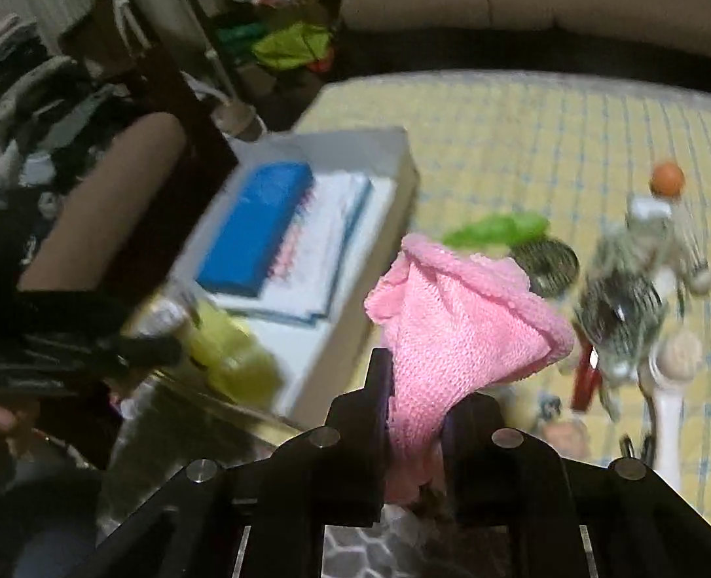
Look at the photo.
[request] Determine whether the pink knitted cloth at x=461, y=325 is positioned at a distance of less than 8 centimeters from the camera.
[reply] No.
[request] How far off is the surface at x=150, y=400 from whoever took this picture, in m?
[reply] Approximately 0.405 meters.
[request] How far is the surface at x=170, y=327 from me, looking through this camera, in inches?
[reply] Approximately 8.7 inches.
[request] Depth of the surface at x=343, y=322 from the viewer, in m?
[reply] Approximately 0.298 meters.
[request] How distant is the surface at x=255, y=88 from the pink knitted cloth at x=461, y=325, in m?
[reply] Approximately 1.713 meters.
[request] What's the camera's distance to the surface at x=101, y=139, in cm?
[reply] Approximately 79.6 centimeters.
